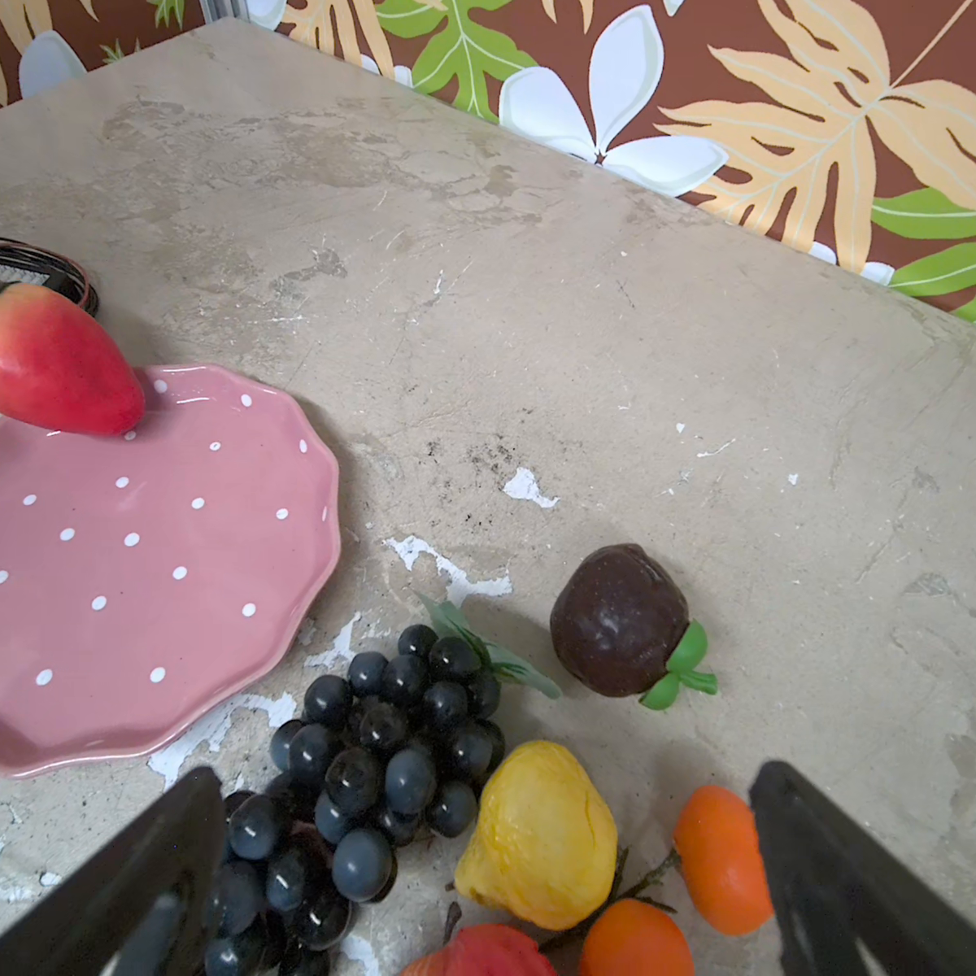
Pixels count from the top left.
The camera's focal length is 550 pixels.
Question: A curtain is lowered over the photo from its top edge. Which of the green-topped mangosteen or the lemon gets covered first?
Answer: The green-topped mangosteen

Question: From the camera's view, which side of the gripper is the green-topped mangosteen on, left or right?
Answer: Right

